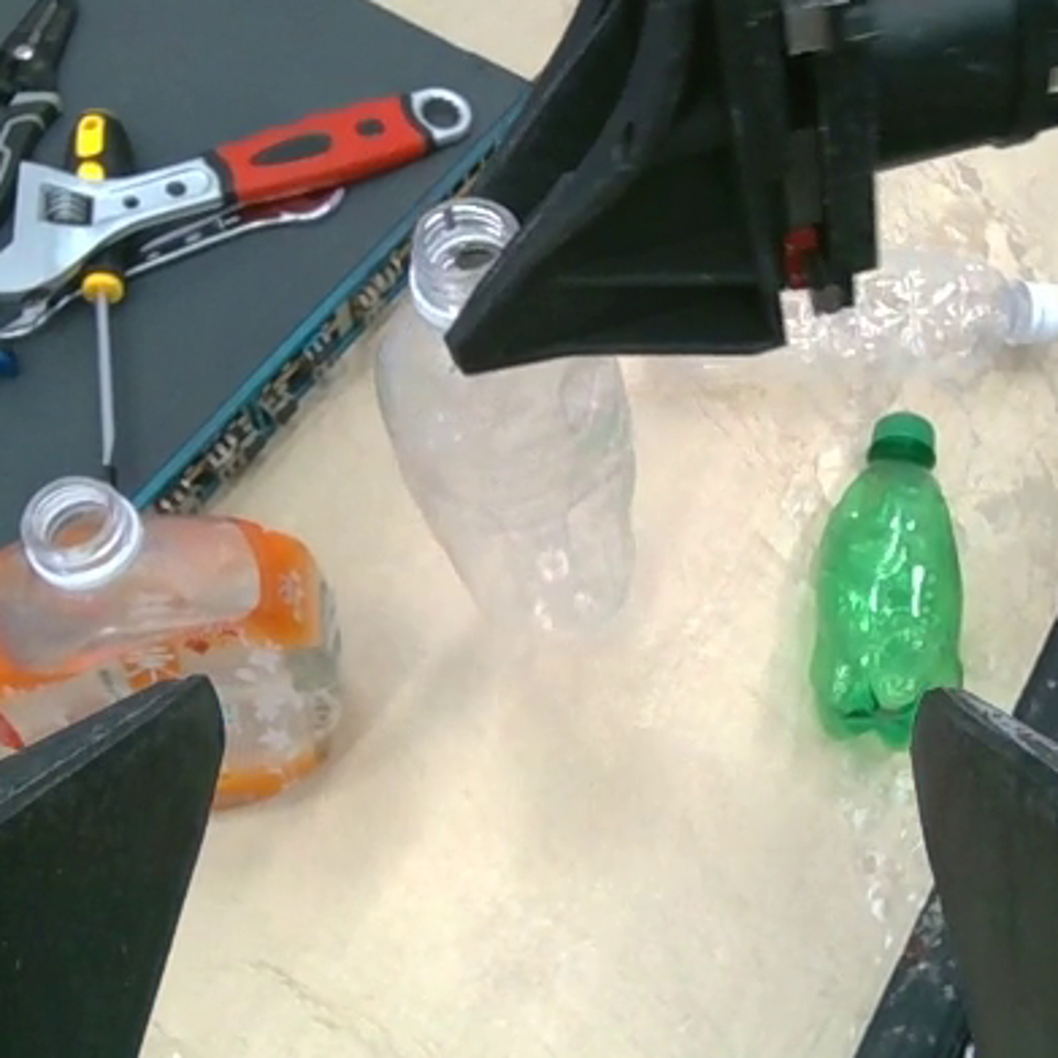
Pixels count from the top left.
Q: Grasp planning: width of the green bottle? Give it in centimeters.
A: 6.0
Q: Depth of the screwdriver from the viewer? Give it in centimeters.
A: 53.6
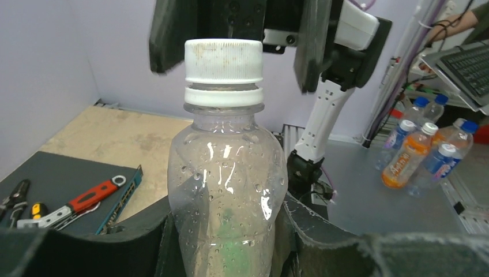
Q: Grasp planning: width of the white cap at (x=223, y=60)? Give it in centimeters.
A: 2.8
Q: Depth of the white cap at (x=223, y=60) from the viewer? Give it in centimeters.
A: 8.7
